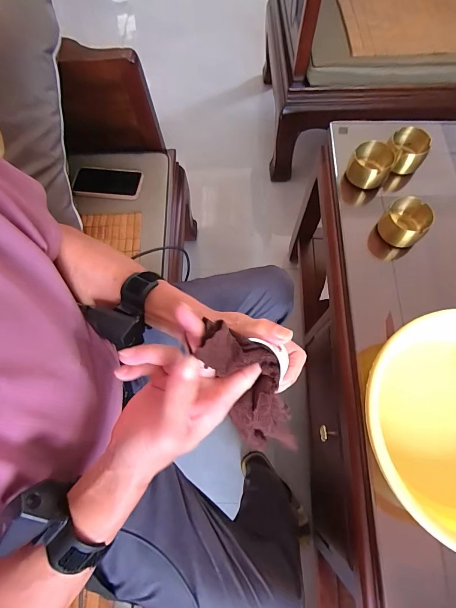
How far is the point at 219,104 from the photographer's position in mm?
1433

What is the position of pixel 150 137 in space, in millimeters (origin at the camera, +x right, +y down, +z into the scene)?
(-196, -422, 816)

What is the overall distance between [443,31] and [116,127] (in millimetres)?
965

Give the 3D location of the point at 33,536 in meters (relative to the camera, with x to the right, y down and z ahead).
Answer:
(-0.159, 0.190, 0.257)

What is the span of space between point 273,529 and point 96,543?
379 millimetres

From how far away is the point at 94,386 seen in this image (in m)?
0.383

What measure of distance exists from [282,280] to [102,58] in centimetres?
53.2

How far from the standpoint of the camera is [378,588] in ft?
1.473

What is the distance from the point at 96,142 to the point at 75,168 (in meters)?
0.088

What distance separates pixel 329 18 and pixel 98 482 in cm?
132.6

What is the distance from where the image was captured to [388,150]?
23.73 inches

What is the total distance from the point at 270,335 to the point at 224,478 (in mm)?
842

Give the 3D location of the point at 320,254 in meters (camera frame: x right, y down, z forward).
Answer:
(0.290, -0.155, 1.010)

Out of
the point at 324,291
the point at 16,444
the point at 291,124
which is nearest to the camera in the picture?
the point at 16,444

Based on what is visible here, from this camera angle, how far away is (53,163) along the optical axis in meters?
0.619

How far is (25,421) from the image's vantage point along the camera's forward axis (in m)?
0.280

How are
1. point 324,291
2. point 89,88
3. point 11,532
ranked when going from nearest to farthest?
point 11,532 → point 89,88 → point 324,291

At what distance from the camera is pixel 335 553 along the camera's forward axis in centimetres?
59.8

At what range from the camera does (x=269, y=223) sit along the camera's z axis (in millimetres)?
1590

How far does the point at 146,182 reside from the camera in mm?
759

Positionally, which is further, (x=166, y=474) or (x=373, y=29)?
(x=373, y=29)

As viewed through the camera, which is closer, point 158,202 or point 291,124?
point 158,202

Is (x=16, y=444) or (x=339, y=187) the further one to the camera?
(x=339, y=187)
